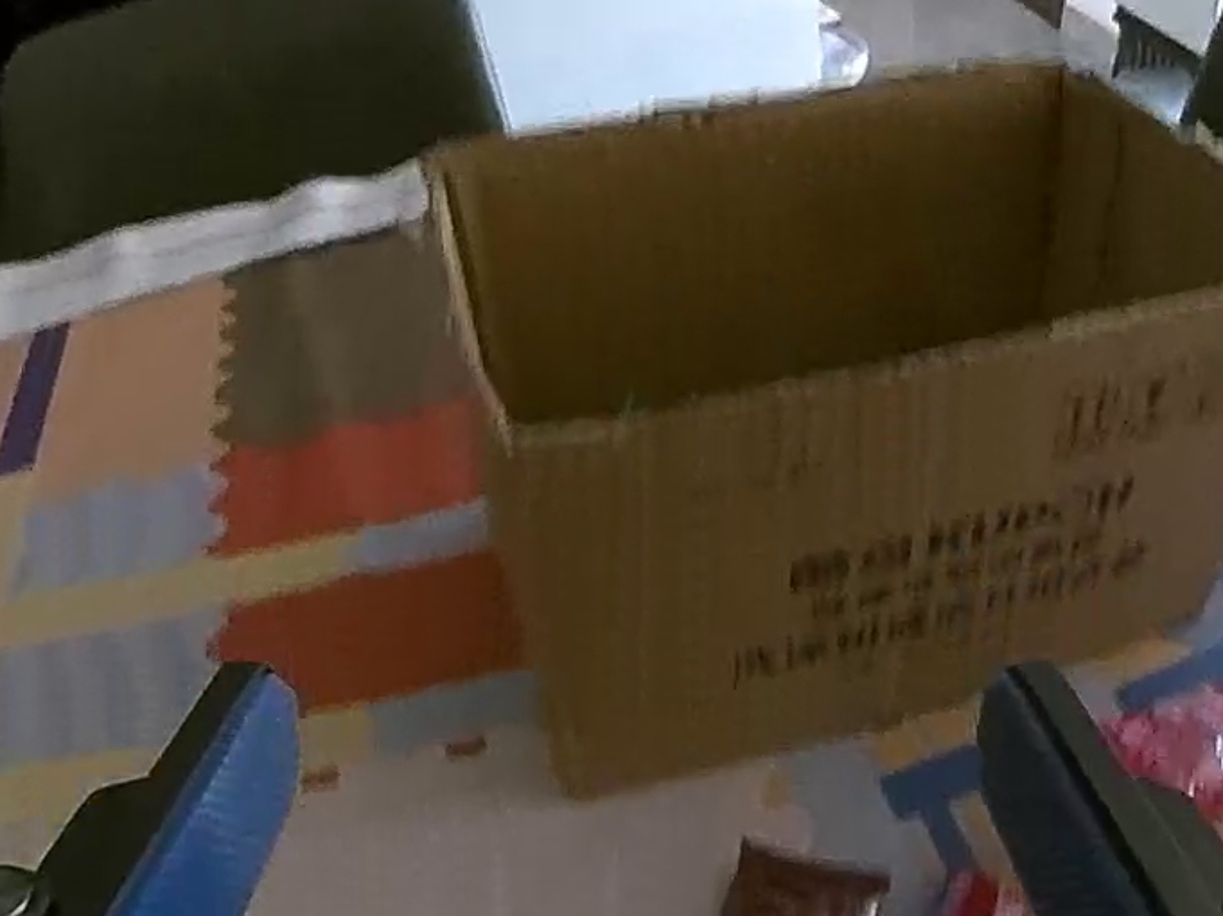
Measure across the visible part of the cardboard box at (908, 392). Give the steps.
True size ≈ 20.7 cm
Endpoints: (852, 86), (965, 705)
Size in the image = √((965 - 852)² + (705 - 86)²) = 629 px
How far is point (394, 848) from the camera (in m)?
0.315
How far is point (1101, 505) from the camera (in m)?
0.288
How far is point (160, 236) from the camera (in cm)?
64.6
